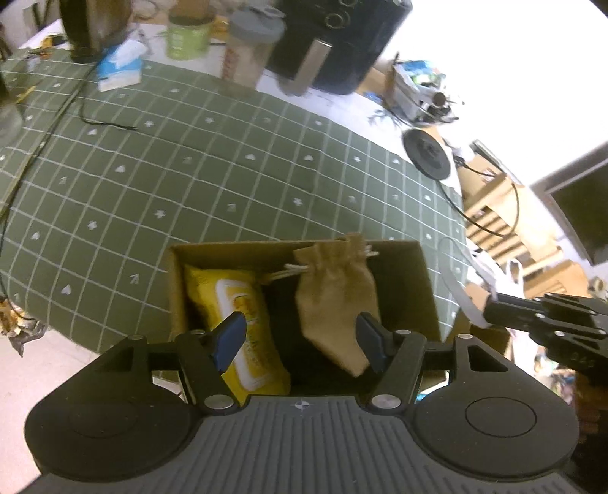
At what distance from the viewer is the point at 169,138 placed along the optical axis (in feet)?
1.312

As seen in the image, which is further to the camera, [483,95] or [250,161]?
[483,95]

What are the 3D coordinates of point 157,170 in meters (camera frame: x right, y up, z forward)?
(-0.220, 0.126, 0.378)

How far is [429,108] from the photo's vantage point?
54.1 centimetres

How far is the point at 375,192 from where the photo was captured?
1.704ft

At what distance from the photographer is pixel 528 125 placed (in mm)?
709

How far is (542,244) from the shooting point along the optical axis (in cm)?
62.6

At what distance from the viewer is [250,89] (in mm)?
455

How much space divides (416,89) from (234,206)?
431mm

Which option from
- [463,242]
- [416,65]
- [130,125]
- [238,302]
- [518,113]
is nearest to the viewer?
[238,302]

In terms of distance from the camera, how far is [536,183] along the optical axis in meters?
0.915

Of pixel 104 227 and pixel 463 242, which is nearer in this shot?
pixel 104 227

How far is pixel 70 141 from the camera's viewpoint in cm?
33.0

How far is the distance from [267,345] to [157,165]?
32.3 centimetres

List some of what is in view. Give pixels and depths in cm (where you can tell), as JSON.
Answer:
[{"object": "open cardboard box", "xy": [422, 281], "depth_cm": 29.4}, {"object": "tan drawstring pouch", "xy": [336, 300], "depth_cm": 24.5}, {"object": "yellow wipes pack", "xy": [243, 315]}]

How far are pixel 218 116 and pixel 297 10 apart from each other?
0.829 ft

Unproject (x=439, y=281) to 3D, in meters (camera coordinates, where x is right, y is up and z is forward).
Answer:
(0.277, -0.056, 0.519)

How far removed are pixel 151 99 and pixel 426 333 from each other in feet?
1.864
